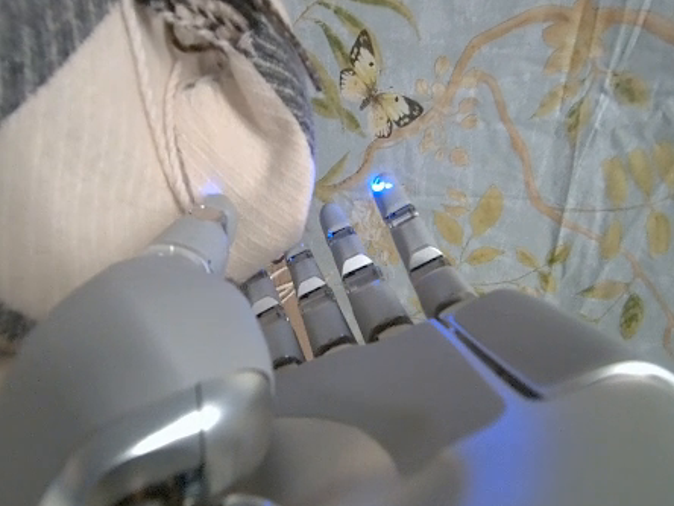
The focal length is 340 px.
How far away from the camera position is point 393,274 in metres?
0.374

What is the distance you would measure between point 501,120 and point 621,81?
0.235 ft

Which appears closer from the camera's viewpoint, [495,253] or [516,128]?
[516,128]

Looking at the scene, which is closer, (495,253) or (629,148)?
(629,148)

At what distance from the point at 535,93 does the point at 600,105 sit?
4.2 cm

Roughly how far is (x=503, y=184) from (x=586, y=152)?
57 mm

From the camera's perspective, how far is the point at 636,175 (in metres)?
0.268

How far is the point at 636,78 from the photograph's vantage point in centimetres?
24.8

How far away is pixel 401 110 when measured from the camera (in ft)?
1.017

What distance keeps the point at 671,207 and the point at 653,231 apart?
1.9 centimetres

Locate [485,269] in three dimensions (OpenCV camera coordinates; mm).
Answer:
(139, 15, 336)

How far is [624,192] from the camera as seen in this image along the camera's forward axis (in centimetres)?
27.4

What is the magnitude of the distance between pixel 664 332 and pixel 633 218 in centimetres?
9.7

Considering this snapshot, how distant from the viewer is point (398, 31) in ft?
0.945

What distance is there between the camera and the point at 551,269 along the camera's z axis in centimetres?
31.4

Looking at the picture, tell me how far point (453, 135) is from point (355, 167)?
9.3 cm

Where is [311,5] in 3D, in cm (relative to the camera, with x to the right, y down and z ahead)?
(-2.4, -20.1, 30.5)

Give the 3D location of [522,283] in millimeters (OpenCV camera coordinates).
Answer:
(169, 26, 327)

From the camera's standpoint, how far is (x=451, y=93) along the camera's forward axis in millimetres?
291

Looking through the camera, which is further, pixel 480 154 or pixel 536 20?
pixel 480 154

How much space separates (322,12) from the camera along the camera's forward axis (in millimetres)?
304
